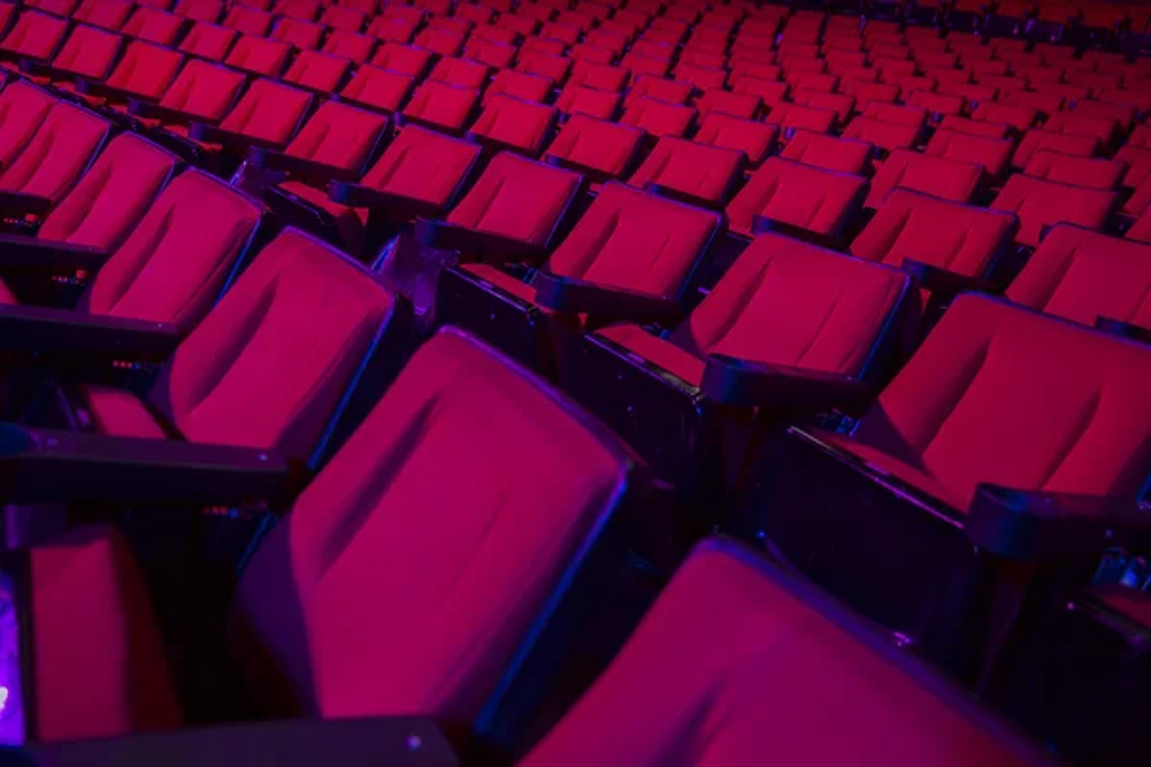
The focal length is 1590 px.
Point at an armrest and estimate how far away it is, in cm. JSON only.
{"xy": [781, 386], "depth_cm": 307.3}
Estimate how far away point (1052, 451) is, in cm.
290.4
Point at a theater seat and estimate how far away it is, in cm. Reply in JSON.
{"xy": [737, 326], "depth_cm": 366.1}
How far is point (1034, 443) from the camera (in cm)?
292.7
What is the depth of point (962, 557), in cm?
257.1
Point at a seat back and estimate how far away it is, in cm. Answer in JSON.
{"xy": [457, 574], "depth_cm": 215.0}
